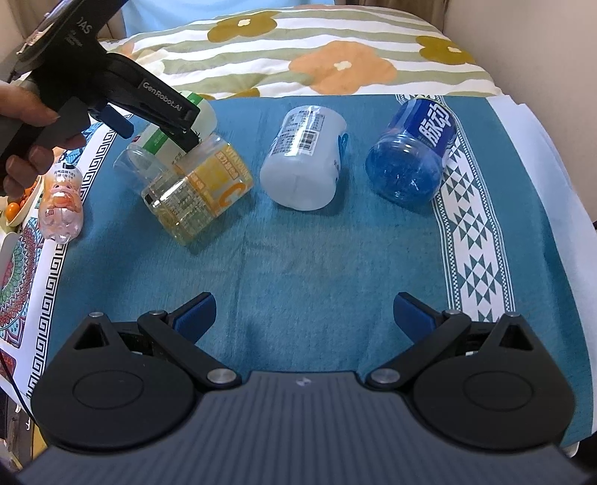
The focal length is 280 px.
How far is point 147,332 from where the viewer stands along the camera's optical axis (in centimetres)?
7.4

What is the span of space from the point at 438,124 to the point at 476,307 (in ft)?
0.523

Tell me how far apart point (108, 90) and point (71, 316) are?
0.741 feet

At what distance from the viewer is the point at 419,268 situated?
21.3 cm

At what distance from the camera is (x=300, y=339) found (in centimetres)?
19.5

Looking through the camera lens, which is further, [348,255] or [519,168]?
[519,168]

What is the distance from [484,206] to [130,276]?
353 millimetres

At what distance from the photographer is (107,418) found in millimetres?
35

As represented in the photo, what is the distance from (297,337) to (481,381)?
161 millimetres

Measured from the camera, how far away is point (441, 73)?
60.7 centimetres

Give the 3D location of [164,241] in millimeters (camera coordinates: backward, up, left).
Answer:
(-240, -9, 130)

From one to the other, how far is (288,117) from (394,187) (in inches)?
4.33

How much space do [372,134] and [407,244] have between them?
134 millimetres

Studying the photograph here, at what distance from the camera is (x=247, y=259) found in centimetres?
22.6

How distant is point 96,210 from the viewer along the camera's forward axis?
0.265 meters

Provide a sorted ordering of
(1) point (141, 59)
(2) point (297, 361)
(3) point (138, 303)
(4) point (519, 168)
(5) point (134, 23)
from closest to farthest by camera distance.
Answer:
(2) point (297, 361), (3) point (138, 303), (4) point (519, 168), (1) point (141, 59), (5) point (134, 23)

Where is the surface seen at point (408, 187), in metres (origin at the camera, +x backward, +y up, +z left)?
(-0.218, 0.037, -0.089)

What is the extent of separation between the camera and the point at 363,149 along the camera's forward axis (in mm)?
275

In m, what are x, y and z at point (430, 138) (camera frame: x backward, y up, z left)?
(-0.198, 0.074, -0.103)

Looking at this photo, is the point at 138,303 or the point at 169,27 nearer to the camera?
the point at 138,303

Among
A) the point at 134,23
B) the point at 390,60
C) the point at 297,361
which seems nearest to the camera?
the point at 297,361

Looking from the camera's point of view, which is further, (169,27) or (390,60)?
(169,27)

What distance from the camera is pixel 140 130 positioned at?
320 millimetres
